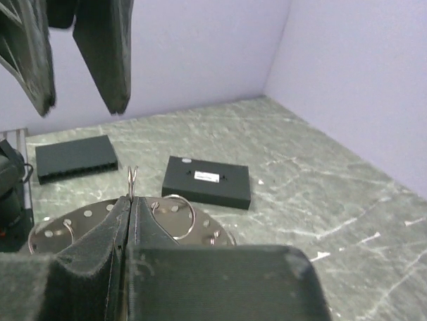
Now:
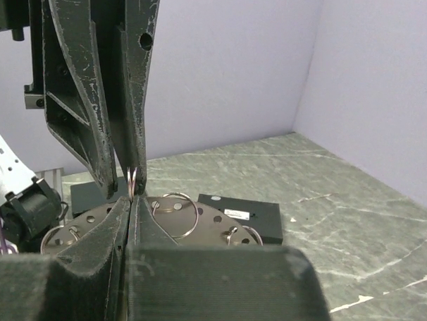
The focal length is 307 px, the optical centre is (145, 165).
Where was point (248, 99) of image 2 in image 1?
[221, 60]
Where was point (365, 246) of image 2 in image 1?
[325, 207]
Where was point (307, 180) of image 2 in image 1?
[275, 144]
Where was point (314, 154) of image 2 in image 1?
[283, 118]
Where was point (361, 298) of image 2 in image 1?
[319, 254]
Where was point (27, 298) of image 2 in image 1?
on the gripper
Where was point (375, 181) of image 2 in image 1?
[338, 145]
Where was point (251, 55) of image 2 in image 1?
[227, 12]
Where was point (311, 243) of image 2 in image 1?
[277, 204]
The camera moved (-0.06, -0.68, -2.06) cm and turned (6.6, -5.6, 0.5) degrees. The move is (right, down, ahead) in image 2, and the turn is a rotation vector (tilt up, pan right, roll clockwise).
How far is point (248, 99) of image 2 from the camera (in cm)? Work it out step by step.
In image 1: (221, 60)
Lens distortion: small
With the camera's turn undone = (221, 60) rotated by (-6.6, 5.6, -0.5) degrees = (250, 95)
Shift in y = 95 - 99 = -4 px, too small to triangulate
Depth ≈ 85.3 cm
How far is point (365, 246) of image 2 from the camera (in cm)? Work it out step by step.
In image 1: (325, 207)
Lens distortion: small
With the camera's turn undone = (325, 207) rotated by (-6.6, 5.6, -0.5) degrees = (373, 246)
Shift in x = 373 - 365 = 8 px, too small to triangulate
Depth ≈ 53.2 cm
